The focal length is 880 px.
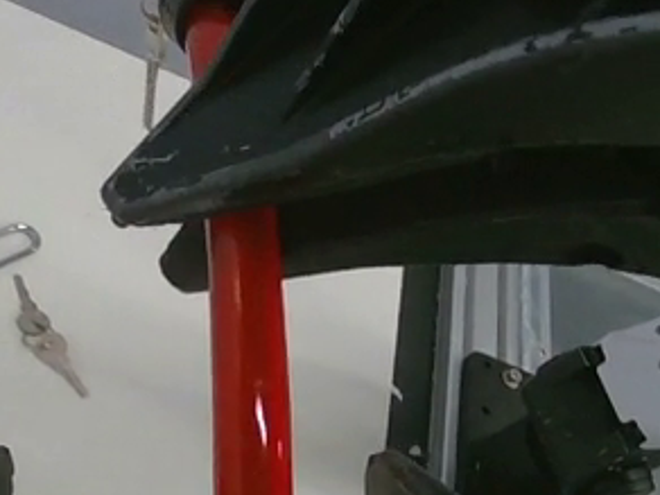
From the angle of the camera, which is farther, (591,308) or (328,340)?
(591,308)

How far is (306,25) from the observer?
0.517 feet

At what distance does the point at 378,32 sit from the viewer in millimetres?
143

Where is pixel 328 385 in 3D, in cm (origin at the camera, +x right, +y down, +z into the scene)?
(-0.1, 9.5, 60.5)

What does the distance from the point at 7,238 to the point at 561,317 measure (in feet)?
1.50

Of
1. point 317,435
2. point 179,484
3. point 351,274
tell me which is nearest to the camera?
point 179,484

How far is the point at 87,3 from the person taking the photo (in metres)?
0.74

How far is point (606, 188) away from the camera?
5.29 inches

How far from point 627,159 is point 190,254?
0.08 m

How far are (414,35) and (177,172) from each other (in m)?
0.04

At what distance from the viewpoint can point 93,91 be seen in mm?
660

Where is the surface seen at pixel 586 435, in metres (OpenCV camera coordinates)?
(0.142, 0.105, 0.503)

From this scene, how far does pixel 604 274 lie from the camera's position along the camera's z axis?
82.1cm

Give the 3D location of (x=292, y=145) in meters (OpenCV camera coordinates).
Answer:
(-0.006, -0.015, 0.138)

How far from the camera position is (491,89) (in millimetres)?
121

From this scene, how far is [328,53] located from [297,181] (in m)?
0.02

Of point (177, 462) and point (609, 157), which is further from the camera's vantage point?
point (177, 462)

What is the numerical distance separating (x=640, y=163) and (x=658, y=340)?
0.38 metres

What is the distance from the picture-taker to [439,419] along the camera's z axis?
0.64 m

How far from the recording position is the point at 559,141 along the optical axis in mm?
124

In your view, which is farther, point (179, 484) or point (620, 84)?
point (179, 484)

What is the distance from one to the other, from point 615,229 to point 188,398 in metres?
0.44

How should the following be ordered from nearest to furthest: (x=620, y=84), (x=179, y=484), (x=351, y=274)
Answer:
(x=620, y=84)
(x=179, y=484)
(x=351, y=274)
